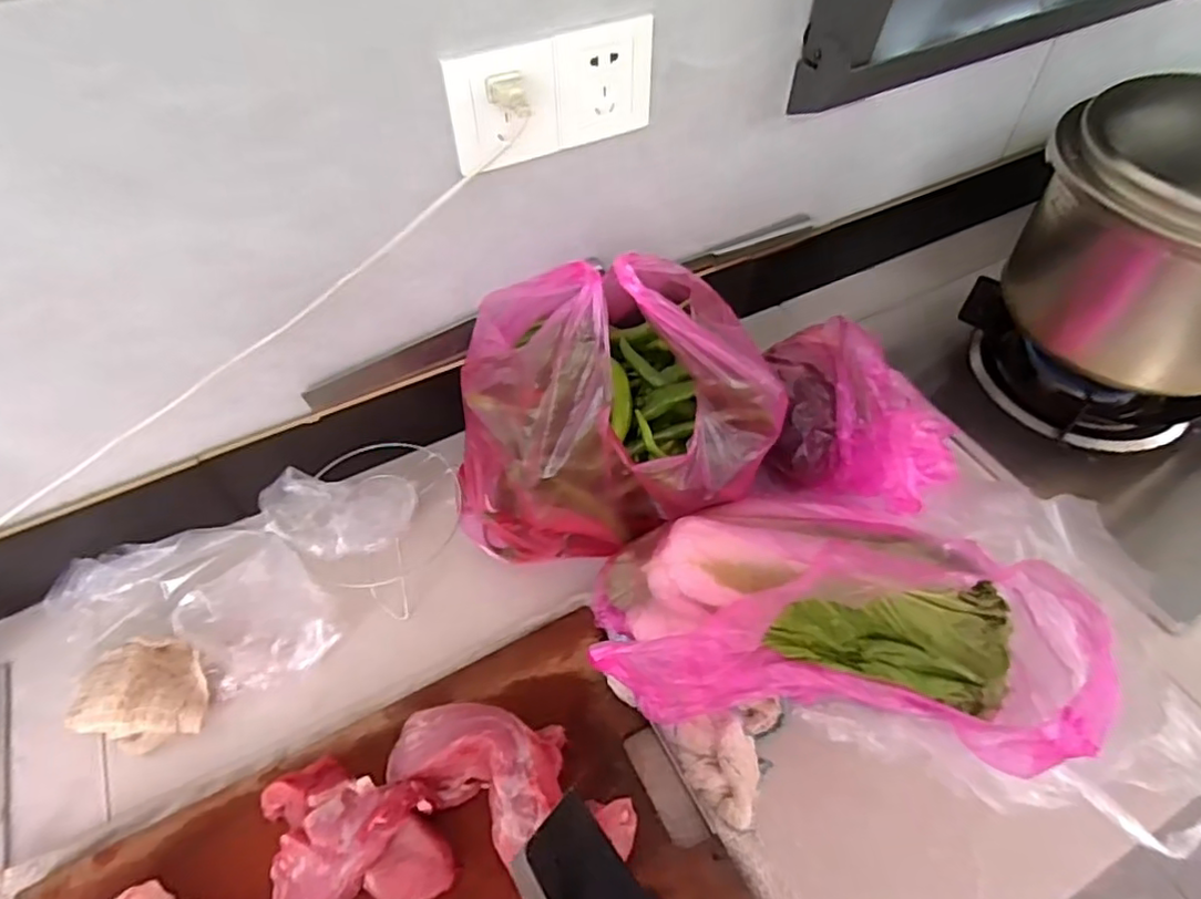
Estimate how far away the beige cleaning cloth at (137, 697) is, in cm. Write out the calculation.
Edge pixels: (74, 697), (210, 697)
True span: about 11.0 cm
Span in the image = 210 - 74 = 136 px
Focal length: about 680 px
Distance from the camera = focal length * true span / span in the image = 680 * 11.0 / 136 = 55.0 cm
